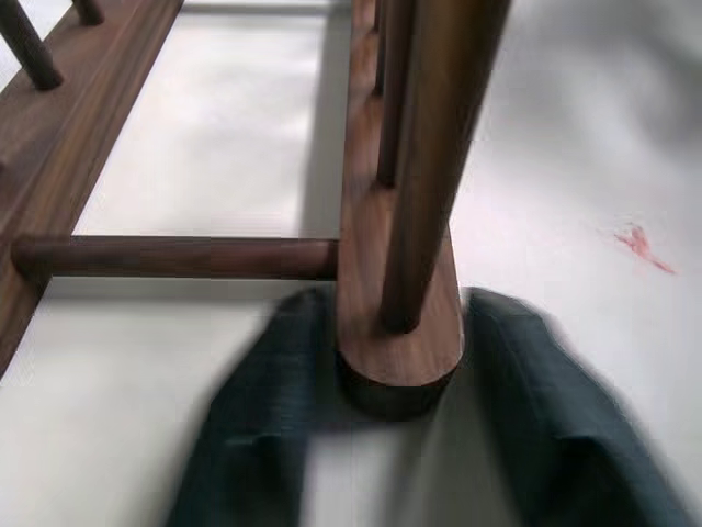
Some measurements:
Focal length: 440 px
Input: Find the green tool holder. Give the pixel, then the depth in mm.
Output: I don't see the green tool holder anywhere in the frame.
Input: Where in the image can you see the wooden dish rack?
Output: x=397, y=352
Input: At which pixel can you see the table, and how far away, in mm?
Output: x=219, y=142, 140 mm
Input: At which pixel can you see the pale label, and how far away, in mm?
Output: This photo doesn't show any pale label.
